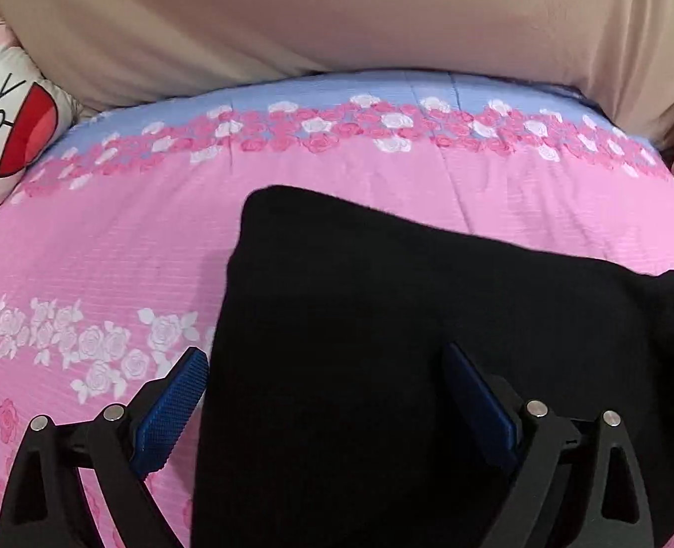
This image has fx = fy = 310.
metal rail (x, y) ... no metal rail in this image
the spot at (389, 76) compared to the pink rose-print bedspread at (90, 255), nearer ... the pink rose-print bedspread at (90, 255)
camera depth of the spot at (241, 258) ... 14.8 cm
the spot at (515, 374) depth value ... 11.8 cm
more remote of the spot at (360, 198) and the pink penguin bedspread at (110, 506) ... no pink penguin bedspread in this image
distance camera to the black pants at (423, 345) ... 12.4 cm
